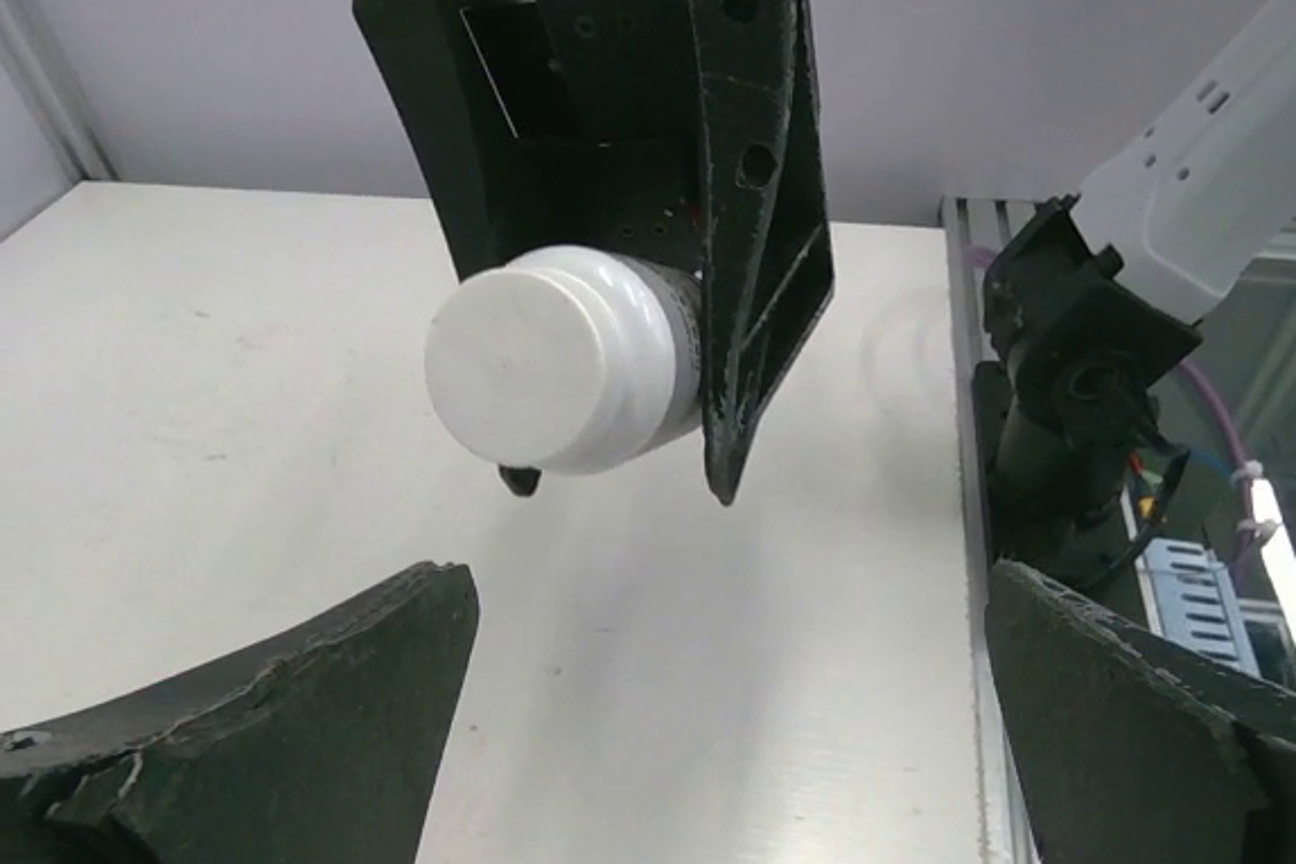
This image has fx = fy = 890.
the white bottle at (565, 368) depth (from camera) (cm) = 17
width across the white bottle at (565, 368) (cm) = 6
